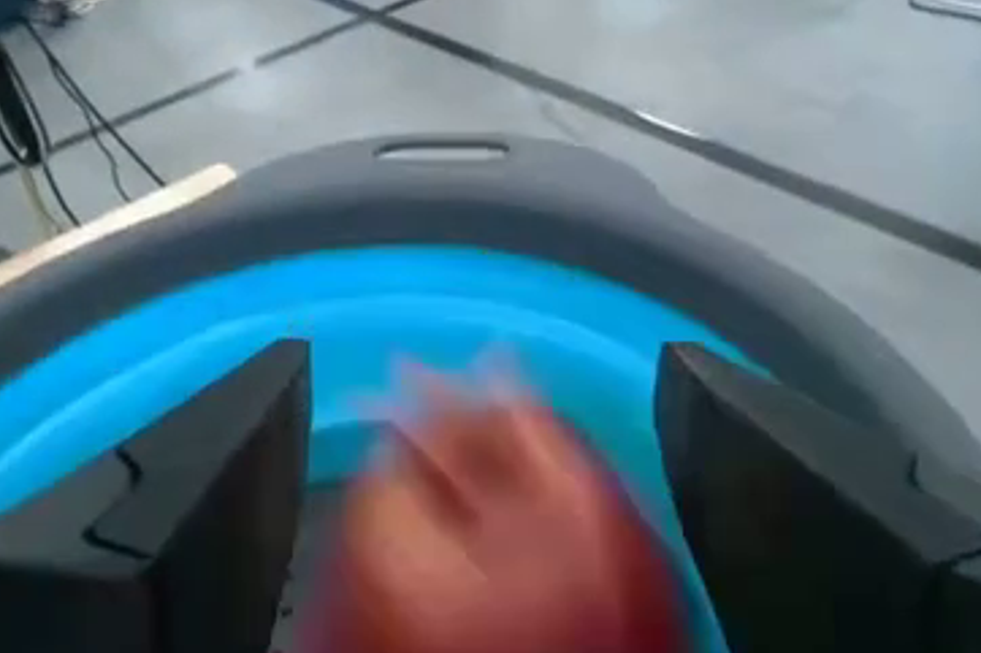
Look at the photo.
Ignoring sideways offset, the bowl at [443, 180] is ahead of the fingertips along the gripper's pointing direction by 97 millimetres.
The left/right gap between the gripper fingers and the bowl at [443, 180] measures 1 millimetre to the left.
